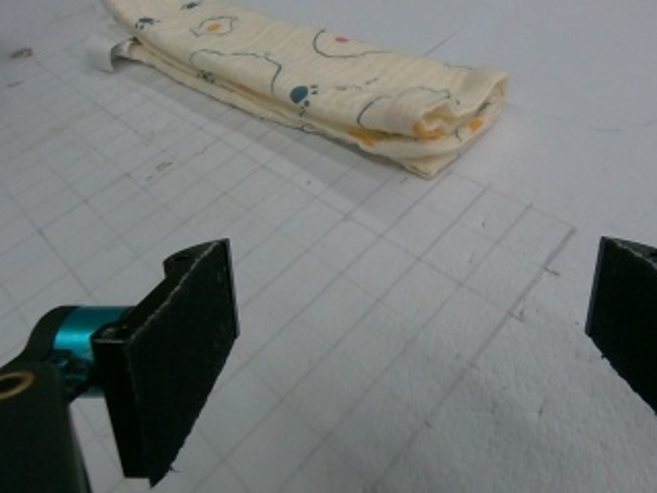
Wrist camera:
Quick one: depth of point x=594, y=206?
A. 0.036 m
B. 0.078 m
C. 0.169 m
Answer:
C
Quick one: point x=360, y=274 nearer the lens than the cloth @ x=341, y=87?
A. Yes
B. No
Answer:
A
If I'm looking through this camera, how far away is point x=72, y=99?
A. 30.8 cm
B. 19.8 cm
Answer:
A
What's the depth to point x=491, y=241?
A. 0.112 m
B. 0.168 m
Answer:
B
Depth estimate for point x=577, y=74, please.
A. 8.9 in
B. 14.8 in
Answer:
A
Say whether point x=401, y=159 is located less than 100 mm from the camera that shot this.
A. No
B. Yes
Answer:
A
